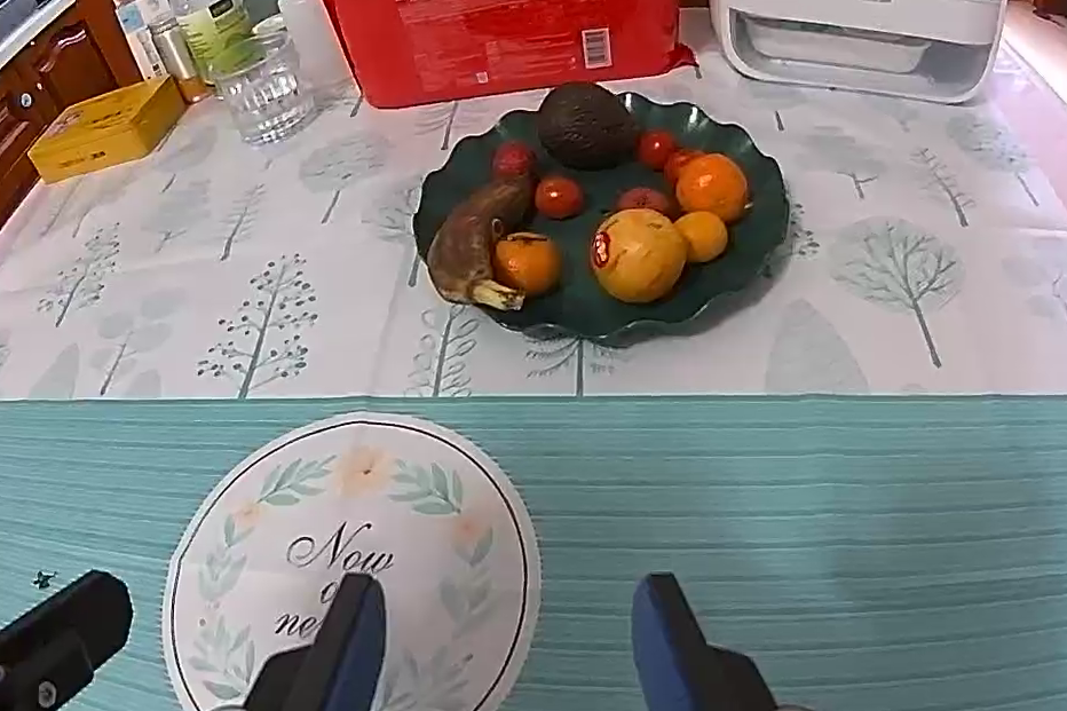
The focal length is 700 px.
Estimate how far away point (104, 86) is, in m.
1.630
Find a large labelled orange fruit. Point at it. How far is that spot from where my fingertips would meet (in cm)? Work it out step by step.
Where the fingertips would meet: at (513, 601), depth ≈ 12.9 cm
Large labelled orange fruit: at (640, 254), depth ≈ 36.2 cm
Forward = object depth - fingertip depth = 36.2 - 12.9 = 23.3 cm
Right of the fingertips ≈ 7.0 cm
Down from the fingertips ≈ -11.8 cm
Distance = sqrt(forward^2 + right^2 + down^2) = sqrt(23.3^2 + 7.0^2 + (-11.8)^2) = 27.0 cm
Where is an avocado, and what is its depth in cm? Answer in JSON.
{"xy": [589, 126], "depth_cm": 44.6}
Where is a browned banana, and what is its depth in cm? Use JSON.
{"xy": [472, 252], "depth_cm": 37.8}
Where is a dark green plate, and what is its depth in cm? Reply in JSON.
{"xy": [719, 282], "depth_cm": 38.0}
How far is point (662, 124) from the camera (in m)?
0.481
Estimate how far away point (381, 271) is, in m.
0.462
